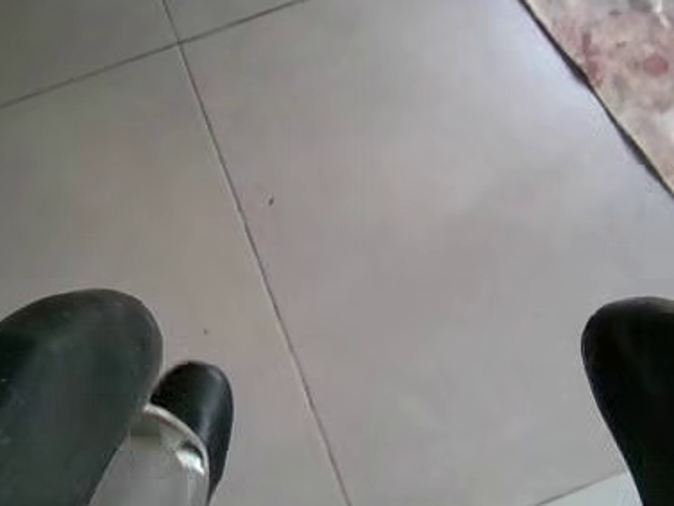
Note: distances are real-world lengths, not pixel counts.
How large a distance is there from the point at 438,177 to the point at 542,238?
0.364ft

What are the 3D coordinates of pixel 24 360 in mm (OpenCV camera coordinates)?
(-30, 10, 69)

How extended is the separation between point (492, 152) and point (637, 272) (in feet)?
0.571

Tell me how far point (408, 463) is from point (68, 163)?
1.344 feet

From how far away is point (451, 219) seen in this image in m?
0.669

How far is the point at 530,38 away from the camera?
684 mm

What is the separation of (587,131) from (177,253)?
39.6 centimetres

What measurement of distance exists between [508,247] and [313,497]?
287mm

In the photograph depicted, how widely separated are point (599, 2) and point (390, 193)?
0.895 ft

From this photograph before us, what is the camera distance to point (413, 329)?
2.166ft

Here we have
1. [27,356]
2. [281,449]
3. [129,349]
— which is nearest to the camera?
[27,356]

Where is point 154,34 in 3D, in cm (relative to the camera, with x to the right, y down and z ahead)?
(-16.8, -20.0, 65.4)

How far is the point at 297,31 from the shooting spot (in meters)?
0.665

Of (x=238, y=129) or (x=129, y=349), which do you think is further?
(x=238, y=129)

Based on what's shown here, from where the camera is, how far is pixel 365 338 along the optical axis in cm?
65.7

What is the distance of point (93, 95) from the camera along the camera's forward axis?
64.8 cm

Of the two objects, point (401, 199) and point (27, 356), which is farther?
point (401, 199)

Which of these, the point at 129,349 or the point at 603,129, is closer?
the point at 129,349

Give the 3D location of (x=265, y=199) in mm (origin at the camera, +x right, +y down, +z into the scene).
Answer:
(-66, -48, 656)

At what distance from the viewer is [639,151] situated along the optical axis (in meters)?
0.689

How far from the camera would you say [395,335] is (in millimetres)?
659

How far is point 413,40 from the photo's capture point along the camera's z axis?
67.5 centimetres

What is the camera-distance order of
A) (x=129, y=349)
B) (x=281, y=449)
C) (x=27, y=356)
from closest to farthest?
1. (x=27, y=356)
2. (x=129, y=349)
3. (x=281, y=449)
